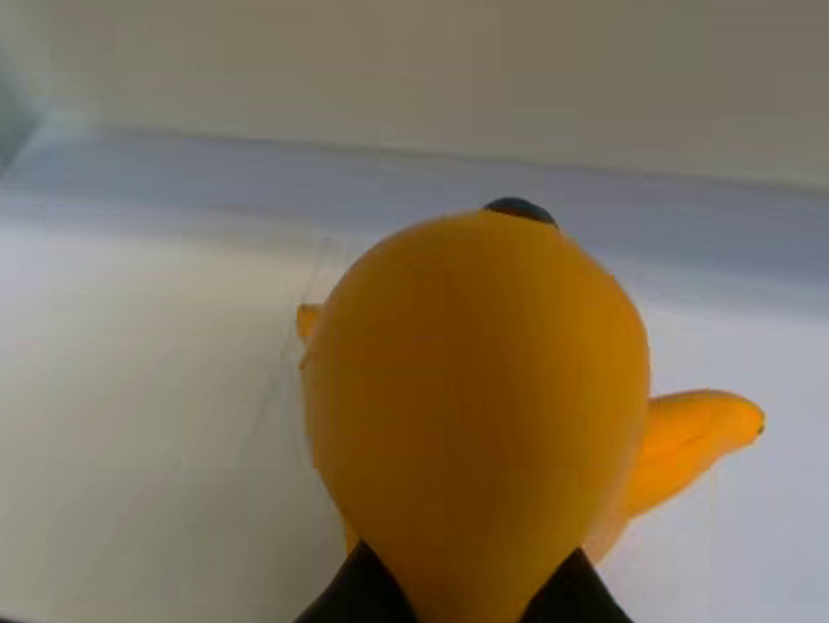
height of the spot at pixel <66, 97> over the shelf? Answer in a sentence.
Relative to the shelf, the height of the spot at pixel <66, 97> is 17 mm.

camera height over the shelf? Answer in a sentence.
The camera is 189 mm above the shelf.

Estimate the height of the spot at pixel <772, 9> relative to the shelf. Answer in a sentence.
Measured up from the shelf, the spot at pixel <772, 9> is at 74 mm.

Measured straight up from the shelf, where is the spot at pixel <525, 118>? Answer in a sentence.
Measured up from the shelf, the spot at pixel <525, 118> is at 25 mm.

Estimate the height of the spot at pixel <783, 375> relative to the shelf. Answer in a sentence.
Measured up from the shelf, the spot at pixel <783, 375> is at 0 mm.

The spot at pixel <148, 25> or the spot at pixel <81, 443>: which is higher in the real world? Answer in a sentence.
The one that's higher is the spot at pixel <148, 25>.

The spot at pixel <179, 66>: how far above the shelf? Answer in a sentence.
Relative to the shelf, the height of the spot at pixel <179, 66> is 37 mm.

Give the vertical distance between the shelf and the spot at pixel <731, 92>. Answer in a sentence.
Measured up from the shelf, the spot at pixel <731, 92> is at 44 mm.

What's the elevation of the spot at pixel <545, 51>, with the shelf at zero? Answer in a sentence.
Measured up from the shelf, the spot at pixel <545, 51> is at 55 mm.

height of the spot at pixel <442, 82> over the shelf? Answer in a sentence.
The spot at pixel <442, 82> is 39 mm above the shelf.

